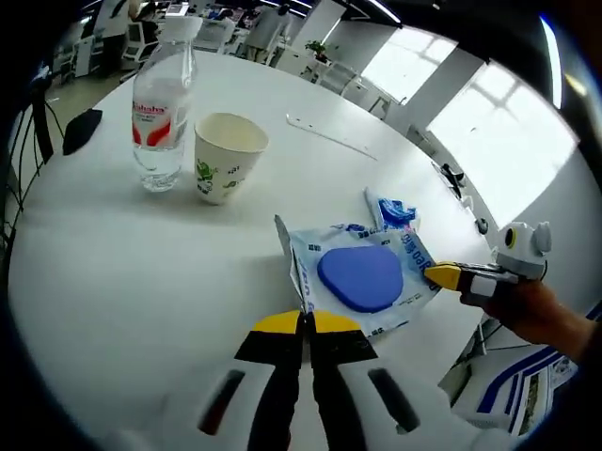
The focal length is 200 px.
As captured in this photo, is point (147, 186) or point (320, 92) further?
point (320, 92)

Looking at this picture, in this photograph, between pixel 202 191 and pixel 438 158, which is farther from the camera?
pixel 438 158

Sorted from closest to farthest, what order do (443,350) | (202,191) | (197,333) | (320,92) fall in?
(197,333) → (202,191) → (443,350) → (320,92)

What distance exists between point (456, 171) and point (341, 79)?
2.130 m

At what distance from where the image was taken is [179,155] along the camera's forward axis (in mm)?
158

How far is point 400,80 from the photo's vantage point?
2662 mm

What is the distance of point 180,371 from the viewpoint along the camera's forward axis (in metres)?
0.098

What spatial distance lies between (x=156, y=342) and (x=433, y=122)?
3284 millimetres

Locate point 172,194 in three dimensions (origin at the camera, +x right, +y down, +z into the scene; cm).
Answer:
(-14.7, -3.2, 17.9)

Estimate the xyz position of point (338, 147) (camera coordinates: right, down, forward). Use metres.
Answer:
(0.073, -0.180, 0.440)

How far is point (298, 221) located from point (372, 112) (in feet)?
10.948

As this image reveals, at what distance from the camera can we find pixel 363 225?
1.031ft

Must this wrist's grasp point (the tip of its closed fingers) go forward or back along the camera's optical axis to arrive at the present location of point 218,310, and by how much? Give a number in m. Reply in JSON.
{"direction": "forward", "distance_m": 0.022}

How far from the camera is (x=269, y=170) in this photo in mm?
276

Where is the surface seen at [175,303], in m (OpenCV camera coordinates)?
(-0.110, 0.066, 0.129)

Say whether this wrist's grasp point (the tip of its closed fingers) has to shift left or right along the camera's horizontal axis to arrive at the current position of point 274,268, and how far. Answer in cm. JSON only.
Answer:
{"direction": "left", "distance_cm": 3.1}

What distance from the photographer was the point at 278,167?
0.290 metres

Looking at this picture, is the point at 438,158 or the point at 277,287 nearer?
the point at 277,287

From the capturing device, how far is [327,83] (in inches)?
96.08

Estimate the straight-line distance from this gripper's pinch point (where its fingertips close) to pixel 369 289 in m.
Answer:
0.080

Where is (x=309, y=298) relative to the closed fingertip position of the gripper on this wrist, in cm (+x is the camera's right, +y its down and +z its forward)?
(0.4, 0.1, 0.8)

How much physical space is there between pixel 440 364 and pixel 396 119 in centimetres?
166.3

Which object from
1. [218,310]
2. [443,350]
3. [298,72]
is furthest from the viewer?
[298,72]

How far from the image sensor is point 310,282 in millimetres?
153

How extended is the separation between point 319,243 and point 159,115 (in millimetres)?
180

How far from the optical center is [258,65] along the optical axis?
2.112ft

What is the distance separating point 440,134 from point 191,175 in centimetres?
306.0
